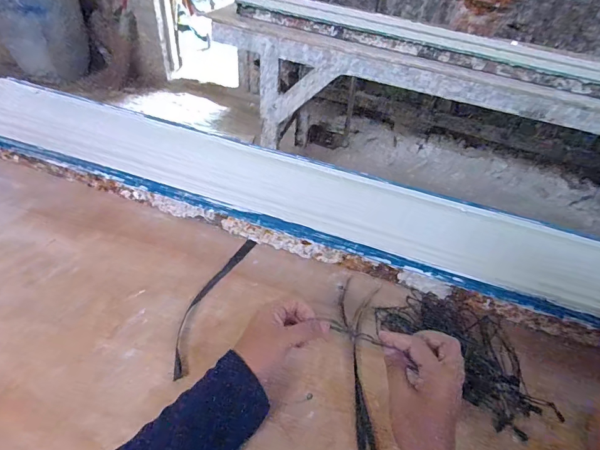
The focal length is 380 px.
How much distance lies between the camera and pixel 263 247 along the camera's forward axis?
0.594 meters

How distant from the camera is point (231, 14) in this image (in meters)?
1.428

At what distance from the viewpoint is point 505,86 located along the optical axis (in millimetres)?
1253

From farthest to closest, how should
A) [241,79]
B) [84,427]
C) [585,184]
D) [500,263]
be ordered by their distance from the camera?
[241,79] → [585,184] → [500,263] → [84,427]

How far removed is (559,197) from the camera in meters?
2.229

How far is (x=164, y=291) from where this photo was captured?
0.513 meters

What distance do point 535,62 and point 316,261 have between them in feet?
3.778

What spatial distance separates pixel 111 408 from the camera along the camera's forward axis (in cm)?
40.2

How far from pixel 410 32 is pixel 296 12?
1.392ft

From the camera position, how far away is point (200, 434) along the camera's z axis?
1.191 feet

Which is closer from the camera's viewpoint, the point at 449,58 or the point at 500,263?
the point at 500,263

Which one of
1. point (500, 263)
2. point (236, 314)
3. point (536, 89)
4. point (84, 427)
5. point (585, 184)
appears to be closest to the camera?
point (84, 427)

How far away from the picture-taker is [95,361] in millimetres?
430

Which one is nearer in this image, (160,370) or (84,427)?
(84,427)

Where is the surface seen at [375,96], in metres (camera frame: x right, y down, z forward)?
(0.473, -0.803, 2.350)

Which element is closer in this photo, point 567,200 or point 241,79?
point 567,200

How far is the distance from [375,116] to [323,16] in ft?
3.647

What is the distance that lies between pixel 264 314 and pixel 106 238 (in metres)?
0.310

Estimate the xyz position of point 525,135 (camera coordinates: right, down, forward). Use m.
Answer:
(1.315, -0.524, 2.198)

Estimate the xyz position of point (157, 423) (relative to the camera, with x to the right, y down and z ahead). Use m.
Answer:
(-0.134, 0.186, 0.353)

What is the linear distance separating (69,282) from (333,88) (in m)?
1.969

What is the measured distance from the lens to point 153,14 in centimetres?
243.6

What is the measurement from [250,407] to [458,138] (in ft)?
7.540
